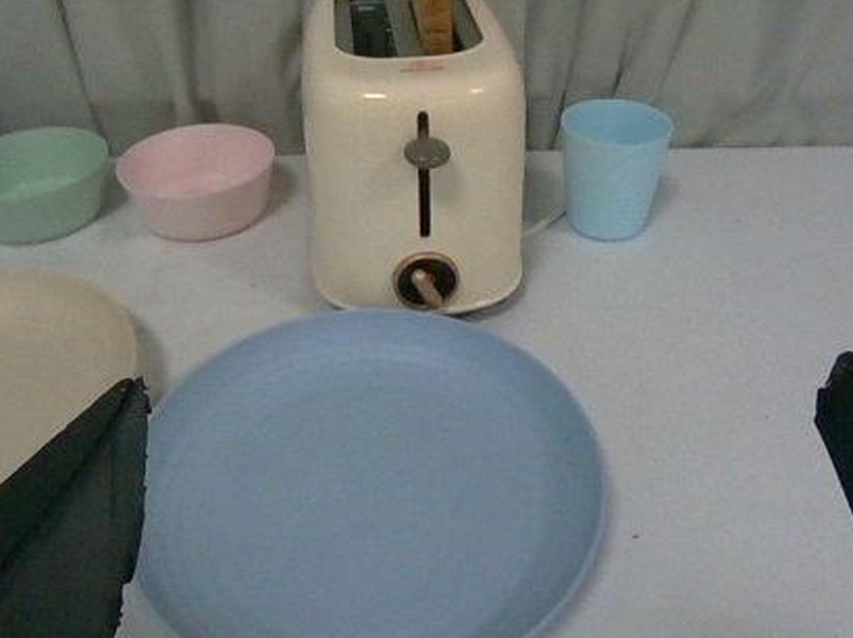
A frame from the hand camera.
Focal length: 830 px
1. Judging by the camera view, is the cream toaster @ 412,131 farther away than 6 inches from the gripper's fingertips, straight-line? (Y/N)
Y
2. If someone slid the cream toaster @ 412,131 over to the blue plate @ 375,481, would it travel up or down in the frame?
down
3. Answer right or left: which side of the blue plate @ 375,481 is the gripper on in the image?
right
